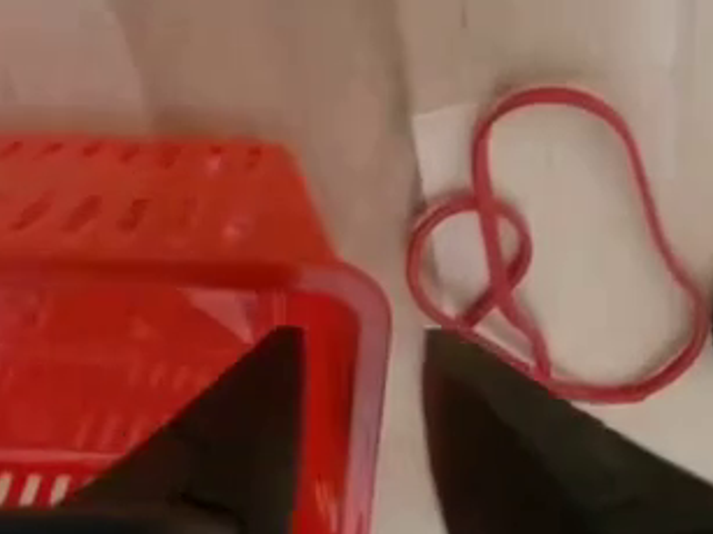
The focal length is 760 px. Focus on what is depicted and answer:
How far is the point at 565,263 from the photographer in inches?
6.05

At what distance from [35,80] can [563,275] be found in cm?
10.9

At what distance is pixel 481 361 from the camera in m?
0.093

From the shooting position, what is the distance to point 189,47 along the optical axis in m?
0.128

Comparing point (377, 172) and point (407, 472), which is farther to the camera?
point (407, 472)

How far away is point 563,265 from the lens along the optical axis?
0.506ft

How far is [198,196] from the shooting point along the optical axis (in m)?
0.110

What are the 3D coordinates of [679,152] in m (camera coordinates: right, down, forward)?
(0.059, -0.021, 0.140)

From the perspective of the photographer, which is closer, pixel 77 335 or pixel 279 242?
pixel 279 242

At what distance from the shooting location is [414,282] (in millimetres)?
154

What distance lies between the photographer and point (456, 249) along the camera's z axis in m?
0.152

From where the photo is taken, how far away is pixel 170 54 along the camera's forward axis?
12.8 cm

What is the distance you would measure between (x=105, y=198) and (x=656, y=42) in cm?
9.4

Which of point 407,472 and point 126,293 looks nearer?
point 126,293

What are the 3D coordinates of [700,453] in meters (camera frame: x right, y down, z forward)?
(0.082, 0.044, 0.187)

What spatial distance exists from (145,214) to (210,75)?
4.0cm

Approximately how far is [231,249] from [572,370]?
104 millimetres
